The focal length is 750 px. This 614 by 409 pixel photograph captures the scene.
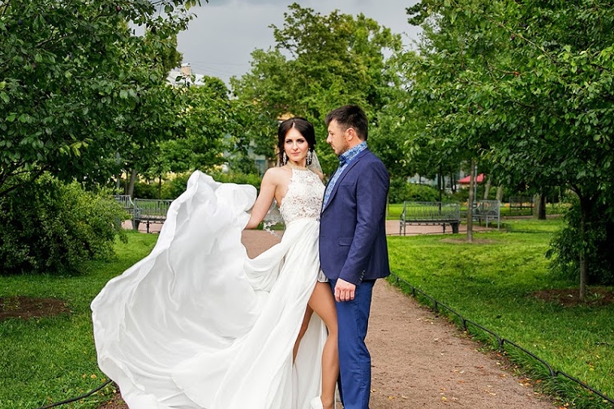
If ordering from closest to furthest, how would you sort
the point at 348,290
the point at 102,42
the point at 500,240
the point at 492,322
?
the point at 348,290 → the point at 102,42 → the point at 492,322 → the point at 500,240

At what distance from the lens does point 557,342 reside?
9.12 metres

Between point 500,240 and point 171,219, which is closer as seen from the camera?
point 171,219

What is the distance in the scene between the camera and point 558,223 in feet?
111

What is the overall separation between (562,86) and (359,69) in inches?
1196

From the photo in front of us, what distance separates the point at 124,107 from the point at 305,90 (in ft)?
101

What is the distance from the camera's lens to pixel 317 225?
18.0ft

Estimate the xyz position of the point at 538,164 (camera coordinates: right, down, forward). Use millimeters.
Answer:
(3322, -587, 10601)

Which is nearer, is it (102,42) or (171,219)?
(171,219)

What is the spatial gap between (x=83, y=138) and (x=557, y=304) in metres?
7.95

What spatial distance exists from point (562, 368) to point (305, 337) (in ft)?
10.6

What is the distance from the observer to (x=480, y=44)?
11.4 m

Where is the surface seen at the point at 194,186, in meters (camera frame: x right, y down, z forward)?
(-0.83, -0.14, 5.51)

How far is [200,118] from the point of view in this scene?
38.3 ft

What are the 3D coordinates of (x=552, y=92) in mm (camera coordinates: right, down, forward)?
(2900, -1323, 8679)

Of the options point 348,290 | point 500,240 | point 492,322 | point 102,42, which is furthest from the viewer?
point 500,240

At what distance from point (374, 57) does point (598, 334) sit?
33.1 m

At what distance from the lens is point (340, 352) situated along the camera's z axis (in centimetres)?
518

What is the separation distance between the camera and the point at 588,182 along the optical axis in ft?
33.4

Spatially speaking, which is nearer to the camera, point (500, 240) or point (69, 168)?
point (69, 168)

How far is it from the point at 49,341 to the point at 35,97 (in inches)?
114

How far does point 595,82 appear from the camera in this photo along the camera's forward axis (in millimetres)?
7901

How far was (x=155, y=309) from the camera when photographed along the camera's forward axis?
5.44m
